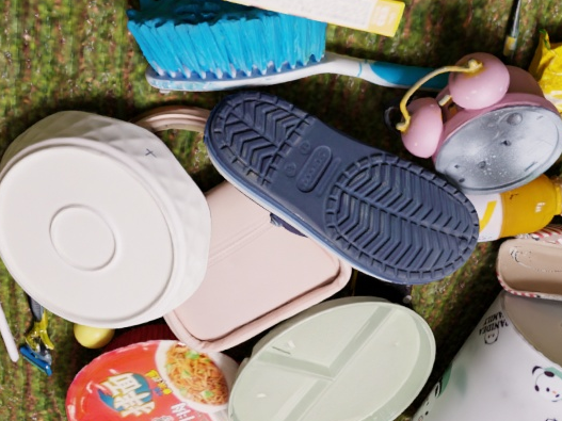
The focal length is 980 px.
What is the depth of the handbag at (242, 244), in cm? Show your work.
Edges: (140, 115), (314, 305)
Physical size ≈ 24.0 cm
Size in the image = √((314 - 140)² + (305 - 115)²) = 258 px
Distance from the camera = focal length · physical size / size in the image = 980 · 24.0 / 258 = 91.2 cm
